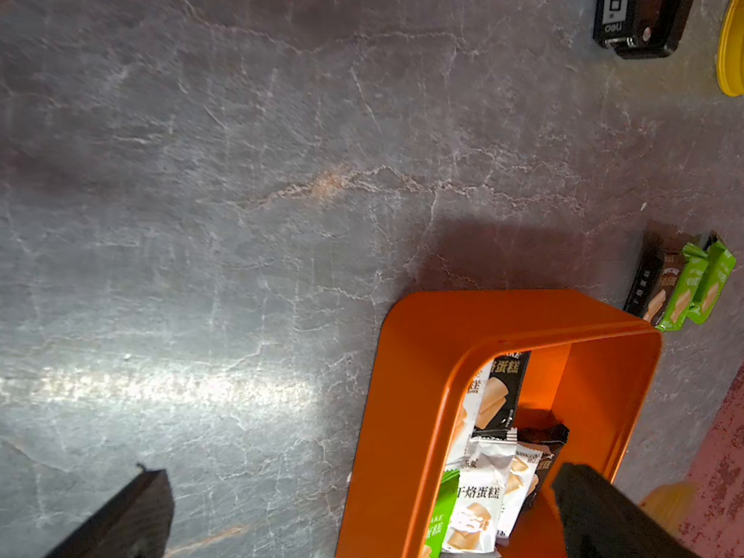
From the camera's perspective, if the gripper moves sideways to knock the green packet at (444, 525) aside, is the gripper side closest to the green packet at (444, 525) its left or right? Right
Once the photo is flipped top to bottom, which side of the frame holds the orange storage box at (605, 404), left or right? Right
